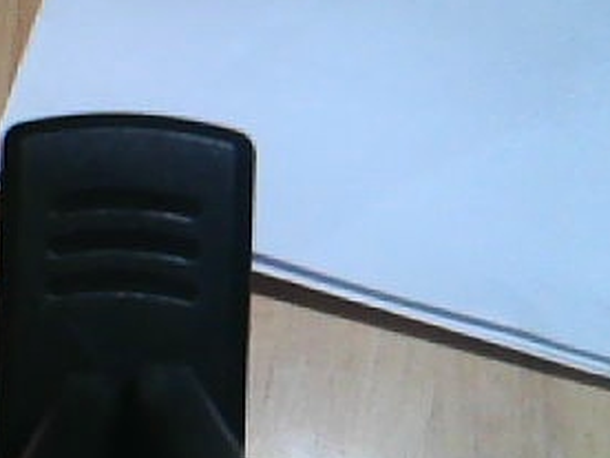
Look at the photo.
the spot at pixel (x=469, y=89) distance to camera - 24 centimetres
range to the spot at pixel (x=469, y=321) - 22 centimetres
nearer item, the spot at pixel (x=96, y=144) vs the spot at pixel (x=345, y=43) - the spot at pixel (x=96, y=144)
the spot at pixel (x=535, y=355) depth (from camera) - 22 centimetres
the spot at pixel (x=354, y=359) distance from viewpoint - 22 centimetres
